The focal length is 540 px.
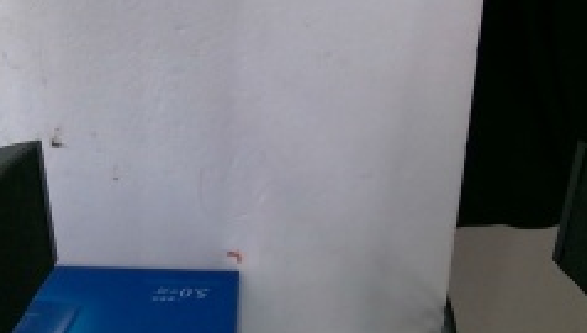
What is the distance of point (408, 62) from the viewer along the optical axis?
0.326 meters

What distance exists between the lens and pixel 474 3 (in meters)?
0.318

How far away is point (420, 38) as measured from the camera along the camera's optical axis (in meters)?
0.322

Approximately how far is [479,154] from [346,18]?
0.179 m

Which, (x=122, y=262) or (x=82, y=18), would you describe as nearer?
(x=82, y=18)

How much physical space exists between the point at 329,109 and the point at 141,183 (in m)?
0.128

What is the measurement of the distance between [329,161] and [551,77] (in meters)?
0.189

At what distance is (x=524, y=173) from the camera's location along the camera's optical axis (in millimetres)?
430

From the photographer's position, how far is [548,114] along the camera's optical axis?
411 mm

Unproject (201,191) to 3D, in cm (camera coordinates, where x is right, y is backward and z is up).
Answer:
(-6.0, -34.3, -1.6)

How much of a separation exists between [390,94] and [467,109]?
0.162ft

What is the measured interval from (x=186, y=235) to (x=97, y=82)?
0.113 m

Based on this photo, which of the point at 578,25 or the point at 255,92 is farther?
the point at 578,25

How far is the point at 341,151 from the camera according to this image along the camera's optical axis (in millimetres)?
341

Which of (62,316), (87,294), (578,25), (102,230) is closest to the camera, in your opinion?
(62,316)

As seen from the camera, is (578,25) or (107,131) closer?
(107,131)

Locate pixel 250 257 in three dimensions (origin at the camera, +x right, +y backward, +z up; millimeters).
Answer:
(-30, -361, -61)

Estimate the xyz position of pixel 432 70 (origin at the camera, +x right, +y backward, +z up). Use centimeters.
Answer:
(8.4, -32.9, 5.8)

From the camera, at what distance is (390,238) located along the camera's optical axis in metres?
0.363

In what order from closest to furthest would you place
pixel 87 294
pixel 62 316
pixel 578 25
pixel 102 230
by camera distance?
pixel 62 316
pixel 87 294
pixel 102 230
pixel 578 25

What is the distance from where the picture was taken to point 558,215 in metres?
0.447

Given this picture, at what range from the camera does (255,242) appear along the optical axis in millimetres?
357

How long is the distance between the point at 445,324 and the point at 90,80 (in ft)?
0.950
